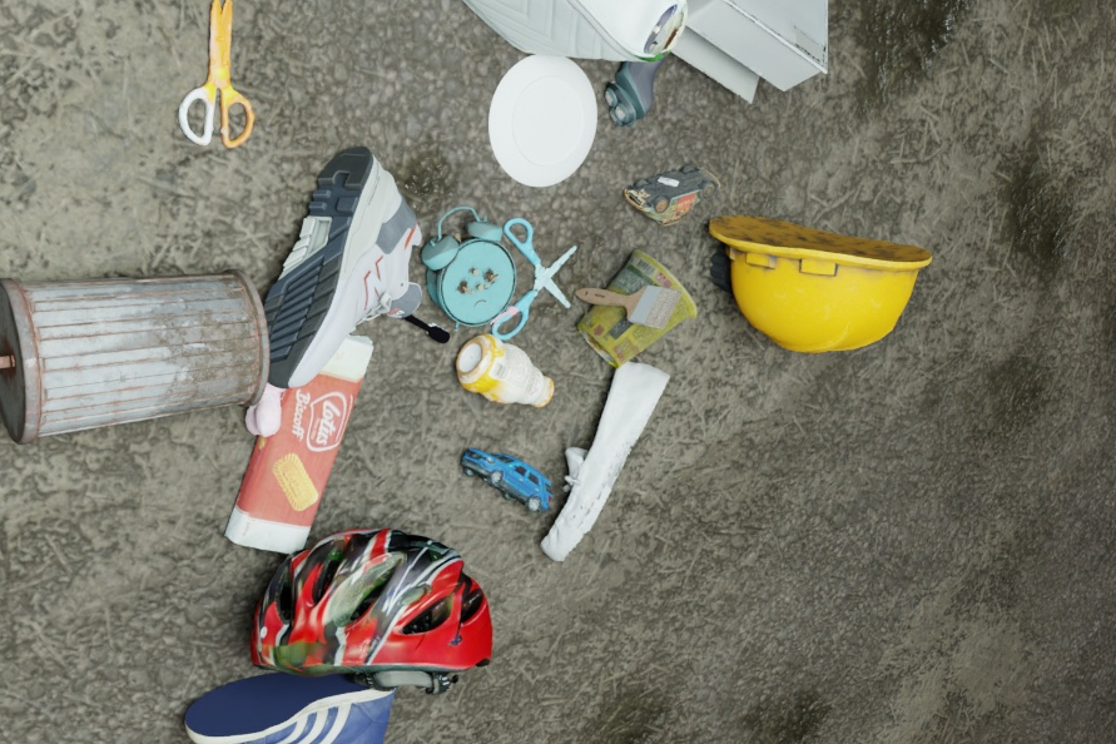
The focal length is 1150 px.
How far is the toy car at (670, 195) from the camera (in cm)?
127.5
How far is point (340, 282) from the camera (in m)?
1.00
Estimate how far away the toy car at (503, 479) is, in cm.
125.4
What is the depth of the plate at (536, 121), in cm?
117.9
